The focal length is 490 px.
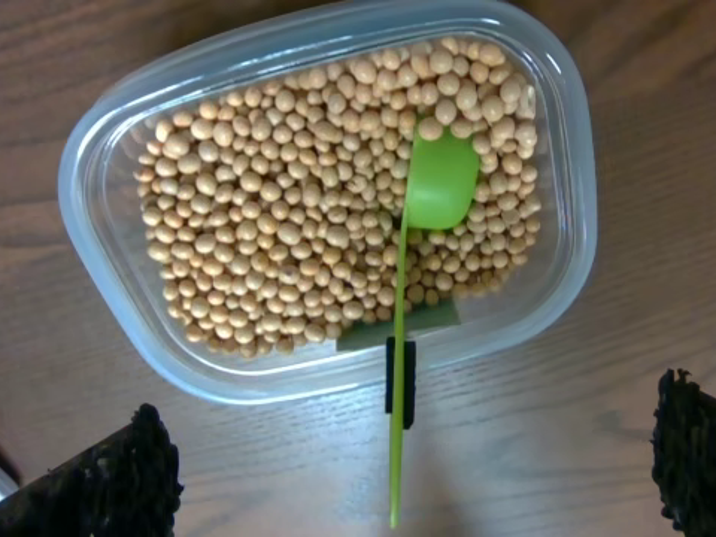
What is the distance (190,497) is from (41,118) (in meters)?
0.227

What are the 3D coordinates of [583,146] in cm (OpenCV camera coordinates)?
(6.8, -3.7, 14.1)

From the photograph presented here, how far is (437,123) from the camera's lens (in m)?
0.152

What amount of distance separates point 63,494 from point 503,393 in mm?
240

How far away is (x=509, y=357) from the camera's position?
0.852ft

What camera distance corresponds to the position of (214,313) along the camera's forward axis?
0.589 feet

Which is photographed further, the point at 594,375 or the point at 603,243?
the point at 594,375

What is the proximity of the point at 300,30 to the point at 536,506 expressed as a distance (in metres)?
0.315

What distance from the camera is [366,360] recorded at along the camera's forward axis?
17.8 cm

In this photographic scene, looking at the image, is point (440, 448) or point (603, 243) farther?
point (440, 448)

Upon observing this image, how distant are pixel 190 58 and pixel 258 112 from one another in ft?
0.093

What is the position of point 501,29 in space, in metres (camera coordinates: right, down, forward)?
(0.040, -0.066, 0.129)

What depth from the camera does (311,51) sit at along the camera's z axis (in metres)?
0.136

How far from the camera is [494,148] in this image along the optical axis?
6.19 inches

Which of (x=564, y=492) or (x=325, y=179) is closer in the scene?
(x=325, y=179)

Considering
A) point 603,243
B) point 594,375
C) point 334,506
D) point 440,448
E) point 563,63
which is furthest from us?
point 334,506

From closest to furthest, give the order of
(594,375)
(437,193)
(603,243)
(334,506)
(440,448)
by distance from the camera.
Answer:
(437,193) → (603,243) → (594,375) → (440,448) → (334,506)

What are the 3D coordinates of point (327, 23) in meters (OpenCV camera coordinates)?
(-0.008, -0.067, 0.131)

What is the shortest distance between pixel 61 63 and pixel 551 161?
0.630 ft

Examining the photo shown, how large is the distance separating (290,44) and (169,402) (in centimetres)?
21.3

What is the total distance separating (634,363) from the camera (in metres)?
0.260

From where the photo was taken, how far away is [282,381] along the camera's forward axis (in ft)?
0.591

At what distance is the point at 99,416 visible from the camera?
0.279 m
